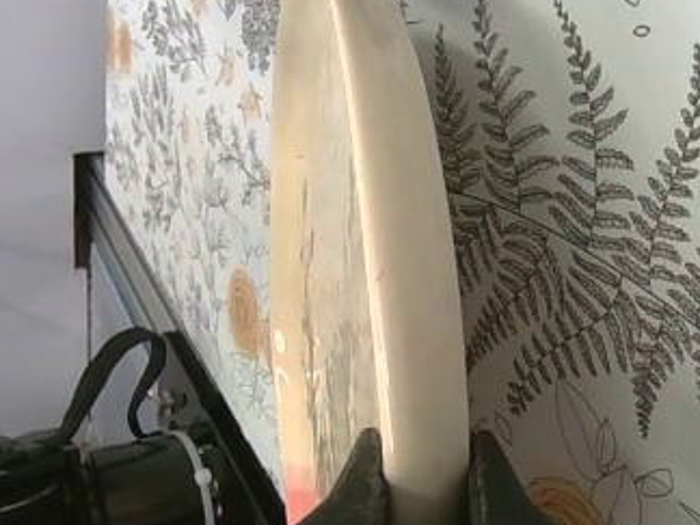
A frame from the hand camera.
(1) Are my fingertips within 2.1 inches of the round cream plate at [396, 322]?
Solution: yes
